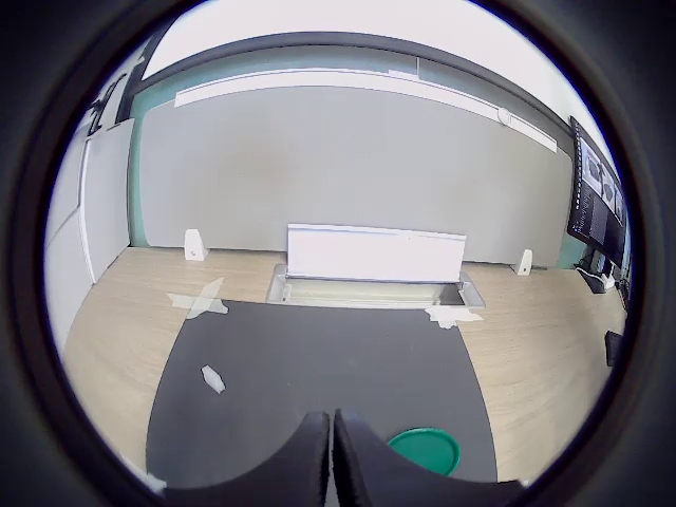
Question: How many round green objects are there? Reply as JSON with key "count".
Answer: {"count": 1}

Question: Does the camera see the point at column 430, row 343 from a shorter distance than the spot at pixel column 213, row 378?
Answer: No

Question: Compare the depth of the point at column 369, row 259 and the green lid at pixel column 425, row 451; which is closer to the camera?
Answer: green lid at pixel column 425, row 451

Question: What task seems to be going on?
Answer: The gripper seems to be about to handle the small objects on the dark mat, such as the round green one.

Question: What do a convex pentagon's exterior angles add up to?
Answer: Taking one at each vertex, they add up to 360 degrees.

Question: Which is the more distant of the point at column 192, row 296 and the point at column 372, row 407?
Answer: point at column 192, row 296

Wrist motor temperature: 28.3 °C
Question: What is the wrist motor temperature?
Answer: 28.3 °C

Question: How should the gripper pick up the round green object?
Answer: Grip it gently by its rim and keep it level while lifting.

